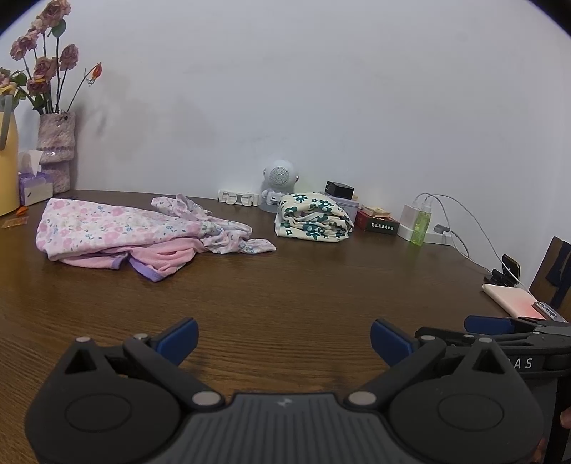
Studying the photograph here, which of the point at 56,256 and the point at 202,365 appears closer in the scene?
the point at 202,365

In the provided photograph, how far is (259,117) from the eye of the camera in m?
0.65

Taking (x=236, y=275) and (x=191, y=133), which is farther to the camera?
(x=191, y=133)

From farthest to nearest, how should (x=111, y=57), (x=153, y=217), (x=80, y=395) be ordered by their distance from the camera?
(x=111, y=57), (x=153, y=217), (x=80, y=395)

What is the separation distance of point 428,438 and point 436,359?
0.140 feet

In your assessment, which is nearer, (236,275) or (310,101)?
(236,275)

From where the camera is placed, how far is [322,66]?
23.67 inches

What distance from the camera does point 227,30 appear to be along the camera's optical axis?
0.54 metres

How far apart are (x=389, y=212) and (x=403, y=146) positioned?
20.5cm

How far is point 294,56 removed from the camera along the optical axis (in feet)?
1.93

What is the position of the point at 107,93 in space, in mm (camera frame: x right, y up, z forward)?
(-541, 488, 573)

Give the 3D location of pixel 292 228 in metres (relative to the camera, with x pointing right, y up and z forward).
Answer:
(0.017, 0.045, 0.519)

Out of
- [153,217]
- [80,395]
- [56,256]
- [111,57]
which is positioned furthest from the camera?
[111,57]

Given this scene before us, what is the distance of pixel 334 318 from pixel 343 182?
20.74 inches

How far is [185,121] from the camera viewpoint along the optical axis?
642 mm

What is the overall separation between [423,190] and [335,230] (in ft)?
1.31

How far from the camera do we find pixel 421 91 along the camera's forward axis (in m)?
0.61

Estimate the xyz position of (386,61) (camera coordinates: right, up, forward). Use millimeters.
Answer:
(301, 560, 588)

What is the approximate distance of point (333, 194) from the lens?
69.1cm

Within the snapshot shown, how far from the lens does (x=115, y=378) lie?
0.191ft

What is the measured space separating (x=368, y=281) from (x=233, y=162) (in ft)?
1.63

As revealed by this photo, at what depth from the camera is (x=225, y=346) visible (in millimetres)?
221

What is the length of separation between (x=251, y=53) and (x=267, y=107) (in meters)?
0.18
